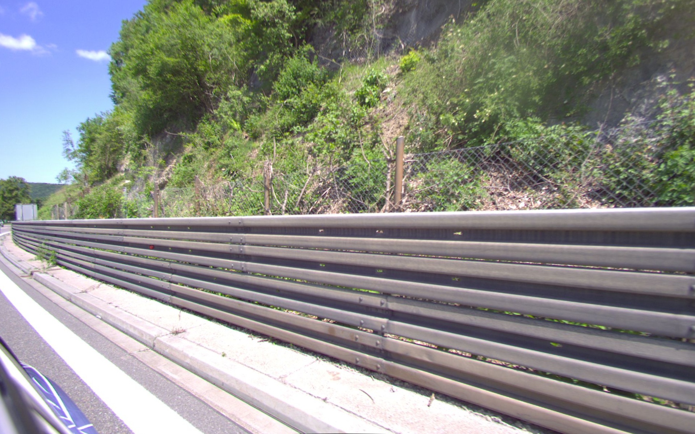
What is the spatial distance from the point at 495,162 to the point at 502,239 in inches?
164

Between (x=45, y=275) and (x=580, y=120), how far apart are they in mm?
12517

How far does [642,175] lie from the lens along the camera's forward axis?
4381 millimetres

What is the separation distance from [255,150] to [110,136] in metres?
38.5

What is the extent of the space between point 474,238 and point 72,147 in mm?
56000

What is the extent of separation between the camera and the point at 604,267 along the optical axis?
75.1 inches

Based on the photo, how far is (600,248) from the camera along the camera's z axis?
75.6 inches

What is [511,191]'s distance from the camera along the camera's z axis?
5.42m

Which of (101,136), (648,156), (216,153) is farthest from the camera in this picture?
(101,136)

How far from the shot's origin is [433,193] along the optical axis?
20.3 ft

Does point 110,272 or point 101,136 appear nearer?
point 110,272

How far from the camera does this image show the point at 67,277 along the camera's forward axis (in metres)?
8.96

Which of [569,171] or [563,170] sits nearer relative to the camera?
[569,171]

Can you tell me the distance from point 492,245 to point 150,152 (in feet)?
89.4

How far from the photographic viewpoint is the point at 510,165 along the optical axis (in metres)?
5.84

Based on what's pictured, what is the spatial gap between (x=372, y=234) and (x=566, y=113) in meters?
4.92

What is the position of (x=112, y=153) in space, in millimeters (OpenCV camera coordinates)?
(-27754, -7259, 43599)

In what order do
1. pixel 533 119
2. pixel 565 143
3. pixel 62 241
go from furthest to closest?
pixel 62 241, pixel 533 119, pixel 565 143

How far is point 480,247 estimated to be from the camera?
2315mm

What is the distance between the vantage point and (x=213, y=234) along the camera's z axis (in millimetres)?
4478

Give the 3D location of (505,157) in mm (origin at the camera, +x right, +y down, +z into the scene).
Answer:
(2721, -943, 6012)

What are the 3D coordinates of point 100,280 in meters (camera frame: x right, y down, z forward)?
(-5.36, 1.40, 8.02)

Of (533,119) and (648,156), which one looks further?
(533,119)
